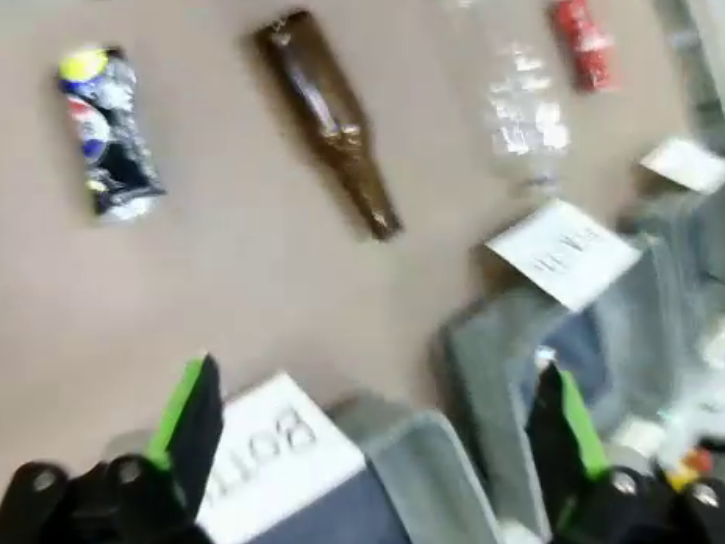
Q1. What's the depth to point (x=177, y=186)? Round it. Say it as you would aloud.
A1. forty centimetres

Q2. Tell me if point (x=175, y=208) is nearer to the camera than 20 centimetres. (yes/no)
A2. no

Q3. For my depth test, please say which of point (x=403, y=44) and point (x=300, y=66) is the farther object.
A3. point (x=403, y=44)

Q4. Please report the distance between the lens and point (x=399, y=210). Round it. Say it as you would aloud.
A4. fifty-one centimetres

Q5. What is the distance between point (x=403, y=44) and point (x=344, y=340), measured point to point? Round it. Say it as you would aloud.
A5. twenty-nine centimetres

